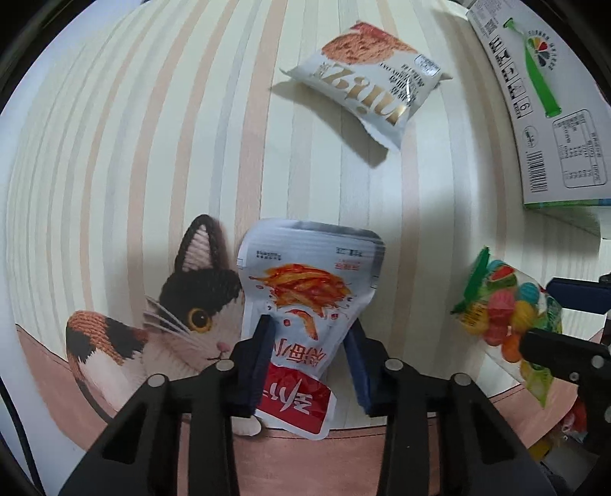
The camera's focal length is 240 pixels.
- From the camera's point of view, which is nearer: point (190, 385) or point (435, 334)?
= point (190, 385)
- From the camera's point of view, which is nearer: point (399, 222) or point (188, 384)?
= point (188, 384)
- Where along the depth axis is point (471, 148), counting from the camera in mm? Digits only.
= 116
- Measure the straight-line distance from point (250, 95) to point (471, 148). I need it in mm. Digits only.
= 144
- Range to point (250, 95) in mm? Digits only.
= 108
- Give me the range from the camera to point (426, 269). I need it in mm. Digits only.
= 122
